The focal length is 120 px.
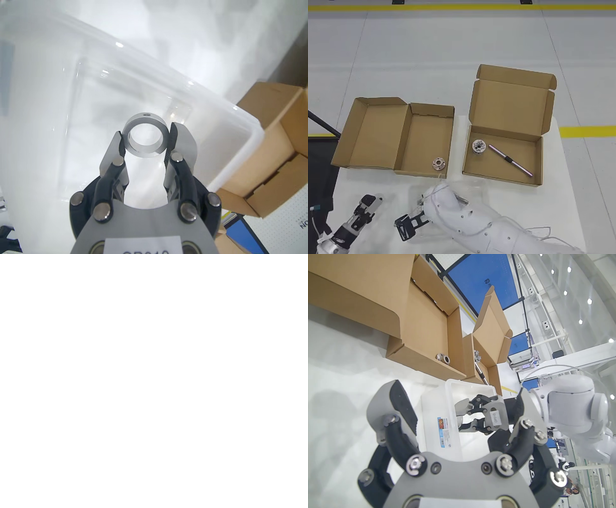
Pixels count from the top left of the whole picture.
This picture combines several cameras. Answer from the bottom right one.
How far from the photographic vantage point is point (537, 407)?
8.75 inches

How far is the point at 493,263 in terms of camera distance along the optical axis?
7.398 ft

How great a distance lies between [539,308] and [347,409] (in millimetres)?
6203

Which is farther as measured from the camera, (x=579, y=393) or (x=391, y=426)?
(x=579, y=393)

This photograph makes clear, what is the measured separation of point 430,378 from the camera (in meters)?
0.35

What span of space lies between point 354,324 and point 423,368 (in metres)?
0.16

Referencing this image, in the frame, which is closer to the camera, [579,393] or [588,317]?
[579,393]

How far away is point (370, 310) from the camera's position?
6.08 inches

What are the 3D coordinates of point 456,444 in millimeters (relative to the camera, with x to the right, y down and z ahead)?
(-11, 116, 218)

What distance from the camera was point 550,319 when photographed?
4711mm

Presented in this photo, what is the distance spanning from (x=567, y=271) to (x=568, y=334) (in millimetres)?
2192

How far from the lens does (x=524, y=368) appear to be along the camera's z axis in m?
5.63

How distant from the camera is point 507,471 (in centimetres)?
5.5

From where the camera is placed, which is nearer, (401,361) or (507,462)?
(507,462)

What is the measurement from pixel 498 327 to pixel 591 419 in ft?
2.12

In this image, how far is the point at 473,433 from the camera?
463 mm

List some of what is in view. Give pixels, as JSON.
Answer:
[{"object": "clear bin", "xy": [433, 411]}]

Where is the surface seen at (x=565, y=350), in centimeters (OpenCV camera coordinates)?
(426.4, -125.7, 483.9)
